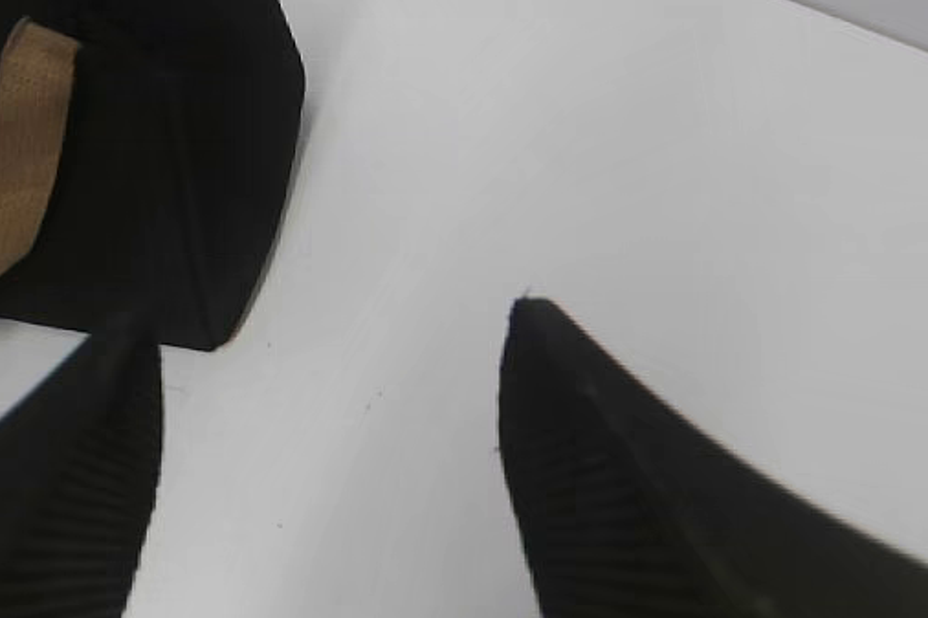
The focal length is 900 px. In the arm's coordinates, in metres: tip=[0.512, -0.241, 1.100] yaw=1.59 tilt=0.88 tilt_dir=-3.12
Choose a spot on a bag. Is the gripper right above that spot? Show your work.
Bag: at (32, 98)
Spot straight below the gripper: (324, 554)
Gap right in the image ≈ -0.101 m
Gap up in the image ≈ 0.136 m
Image right, in the arm's axes = (cos(yaw), sin(yaw)) = (cos(1.59), sin(1.59)) = (-0.019, 1.000)
Image up, in the arm's axes = (-sin(yaw), cos(yaw)) = (-1.000, -0.019)
Move = gap right * image right + gap up * image up = -0.101 * (-0.019, 1.000) + 0.136 * (-1.000, -0.019) = (-0.134, -0.104) m
New position = tip + move = (0.512, -0.241) + (-0.134, -0.104) = (0.378, -0.345) m
Distance to move = sqrt((-0.134)^2 + (-0.104)^2) = 0.170 m
Lined up (within 0.02 m)? 0.170 >= 0.02, so no
